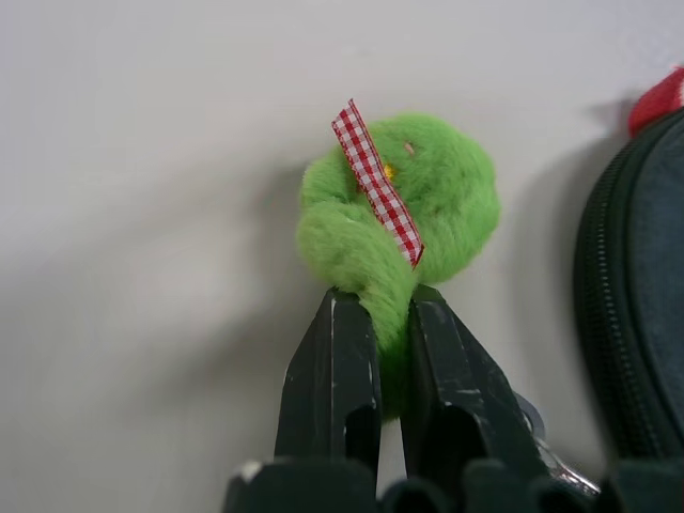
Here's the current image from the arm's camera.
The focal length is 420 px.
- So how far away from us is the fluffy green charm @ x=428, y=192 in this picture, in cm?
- The depth is 10.2 centimetres.
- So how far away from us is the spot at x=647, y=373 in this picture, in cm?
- The depth is 10.0 centimetres.
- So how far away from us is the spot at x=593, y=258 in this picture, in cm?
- The depth is 11.6 centimetres.
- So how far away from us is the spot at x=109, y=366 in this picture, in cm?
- The depth is 10.4 centimetres.
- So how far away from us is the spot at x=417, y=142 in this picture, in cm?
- The depth is 10.4 centimetres.
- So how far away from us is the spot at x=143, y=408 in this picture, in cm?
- The depth is 9.9 centimetres.
